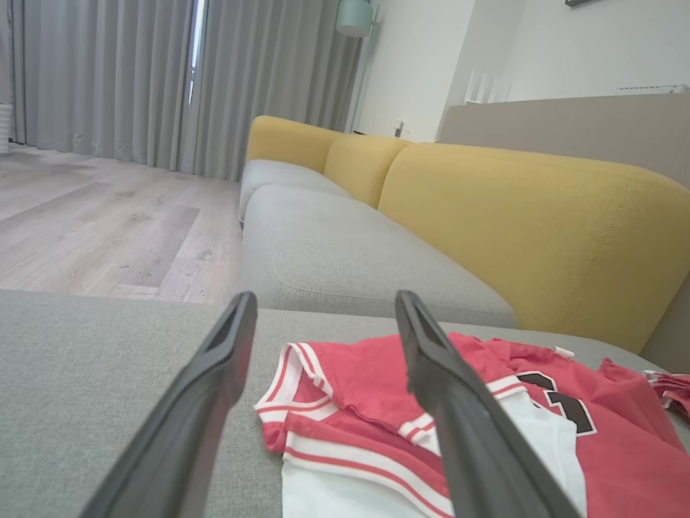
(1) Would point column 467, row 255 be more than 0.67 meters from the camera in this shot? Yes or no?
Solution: yes
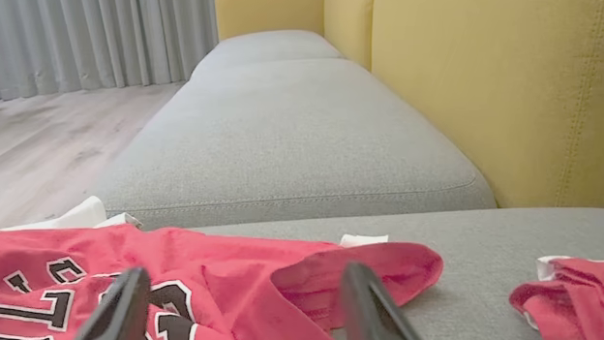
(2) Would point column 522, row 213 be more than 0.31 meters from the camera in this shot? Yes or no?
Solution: yes
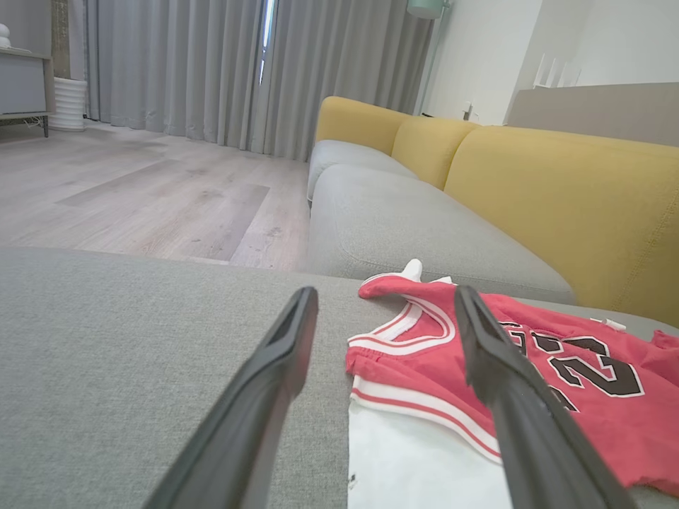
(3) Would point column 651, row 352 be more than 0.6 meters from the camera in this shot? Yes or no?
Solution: no
